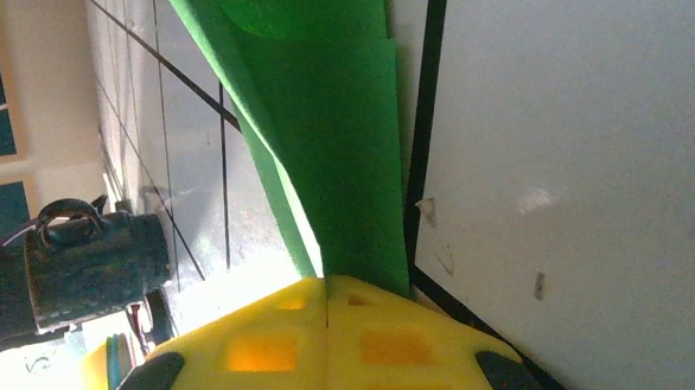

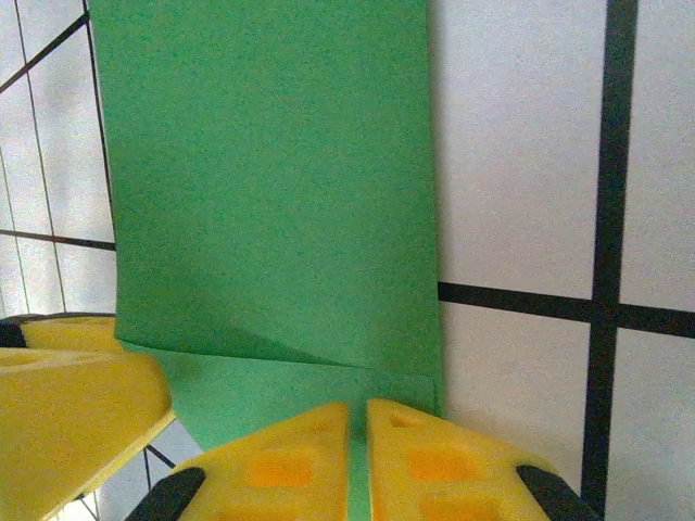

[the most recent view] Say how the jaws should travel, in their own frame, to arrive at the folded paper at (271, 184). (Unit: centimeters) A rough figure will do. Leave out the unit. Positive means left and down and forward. [2, -4, 4]
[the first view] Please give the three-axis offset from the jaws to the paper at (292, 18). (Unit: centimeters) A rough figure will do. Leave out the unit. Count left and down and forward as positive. [1, -5, 2]
